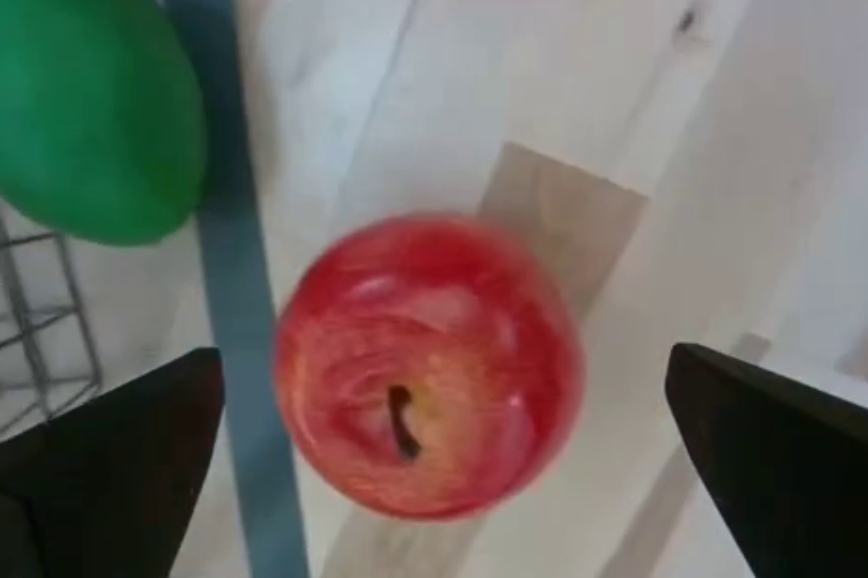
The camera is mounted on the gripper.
### In this photo, with respect to the green lime seen at (66,85), does the red apple seen at (427,366) appear left or right?
right

### After the gripper moves 0.1 meters in its pointing direction, are the fingertips beyond the point level with the green lime seen at (66,85)? Write 1 for yes and 0 for no.
1

### Say the robot moves its gripper 0.048 meters forward in the direction it's pointing. Would the fingertips end up past where they'd be level with the red apple seen at (427,366)? Write 1 for yes and 0 for no.
1

### For moving the green lime seen at (66,85) to the red apple seen at (427,366), state the direction in the image: up or down.
down

